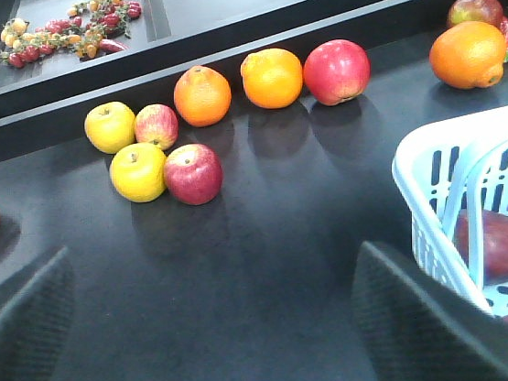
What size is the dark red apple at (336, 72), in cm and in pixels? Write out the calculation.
True size ≈ 8.8 cm
Endpoints: (325, 43), (348, 100)
Size in pixels = √((348 - 325)² + (100 - 43)²) = 61 px
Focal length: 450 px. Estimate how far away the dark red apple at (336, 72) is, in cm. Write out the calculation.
Distance = focal length × true size / size in pixels = 450 × 8.8 / 61 = 64.9 cm
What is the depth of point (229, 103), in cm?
71.2
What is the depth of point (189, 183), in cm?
57.1
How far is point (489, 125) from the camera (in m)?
0.404
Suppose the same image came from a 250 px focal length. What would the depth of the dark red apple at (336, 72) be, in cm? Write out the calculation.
Distance = focal length × true size / size in pixels = 250 × 8.8 / 61 = 36.1 cm
